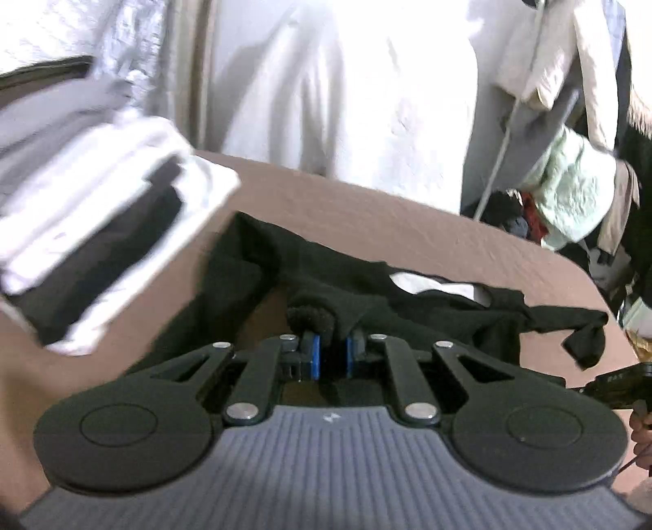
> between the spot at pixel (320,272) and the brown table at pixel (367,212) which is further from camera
the brown table at pixel (367,212)
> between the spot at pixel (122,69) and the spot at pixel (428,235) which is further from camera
the spot at pixel (122,69)
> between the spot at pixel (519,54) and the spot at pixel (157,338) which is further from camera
the spot at pixel (519,54)
